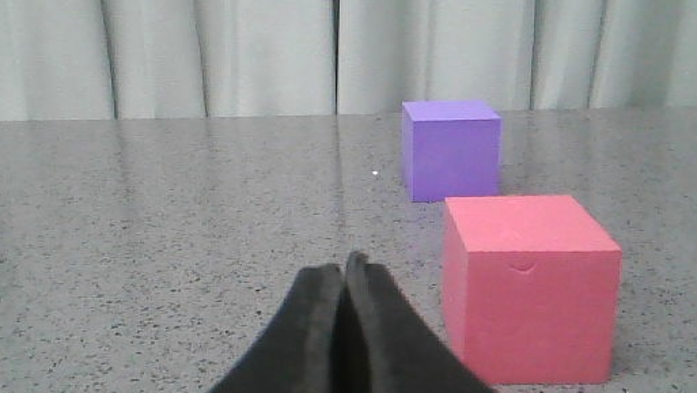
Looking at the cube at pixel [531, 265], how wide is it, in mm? Just about 75 millimeters.
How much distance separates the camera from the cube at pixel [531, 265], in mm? I'd estimate 259 millimeters.
